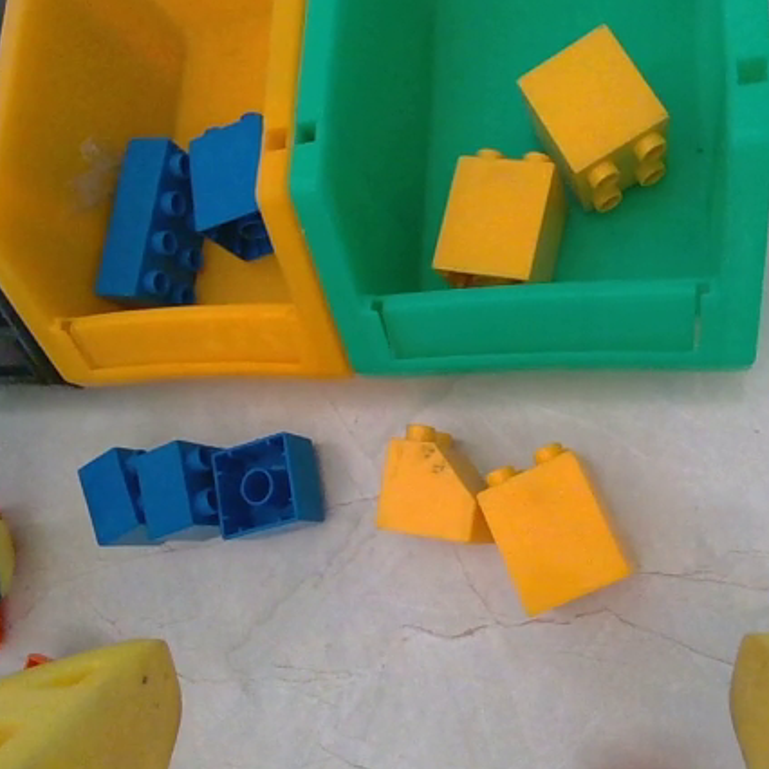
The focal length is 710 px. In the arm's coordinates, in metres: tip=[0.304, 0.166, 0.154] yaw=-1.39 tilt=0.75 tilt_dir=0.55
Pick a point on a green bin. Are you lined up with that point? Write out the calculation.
Green bin: at (549, 324)
Where the gripper would land if it went straight down: (592, 613)
Offset right in the picture: about -0.002 m
Offset up in the picture: about 0.082 m
Picture right, in the arm's axes = (cos(yaw), sin(yaw)) = (cos(-1.39), sin(-1.39)) = (0.180, -0.984)
Picture up, in the arm's axes = (-sin(yaw), cos(yaw)) = (0.984, 0.180)
Move = offset right * picture right + offset up * picture up = -0.002 * (0.180, -0.984) + 0.082 * (0.984, 0.180) = (0.080, 0.017) m
Goal = tip + move = (0.304, 0.166) + (0.080, 0.017) = (0.384, 0.183) m
Distance to move = sqrt(0.080^2 + 0.017^2) = 0.082 m
Lined up (within 0.02 m)? 0.082 >= 0.02, so no
